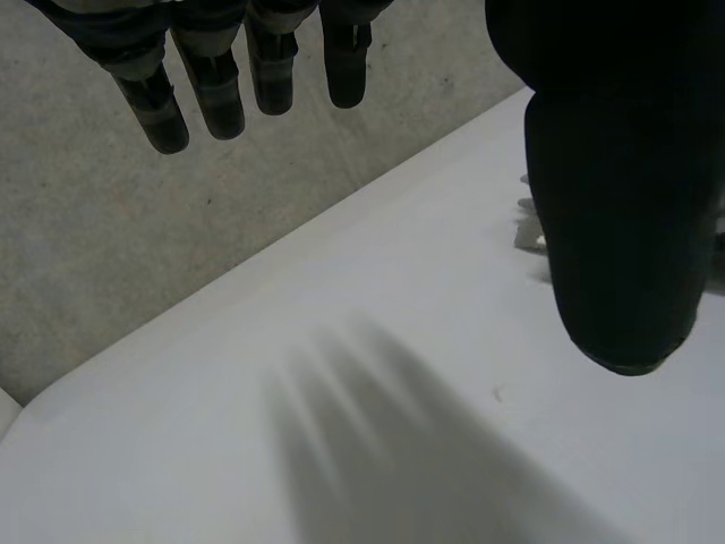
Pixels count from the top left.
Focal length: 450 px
[request] Compute the depth of the surface at <477, 139> in camera coordinates. In cm, please.
[reply] 62.7
[request] Compute the depth of the surface at <403, 116> in camera coordinates. In cm, please.
[reply] 70.8
[request] Compute the depth of the surface at <22, 282> in camera coordinates. In cm, please.
[reply] 57.0
[request] Compute the depth of the surface at <80, 441> in camera coordinates. In cm, please.
[reply] 40.0
[request] Compute the depth of the surface at <85, 289> in camera coordinates. In cm, please.
[reply] 59.9
[request] Compute the depth of the surface at <462, 77> in camera coordinates. In cm, please.
[reply] 73.0
[request] How much distance lies between the surface at <22, 282> and the surface at <403, 116>, point to point? In cm, please.
[reply] 58.7
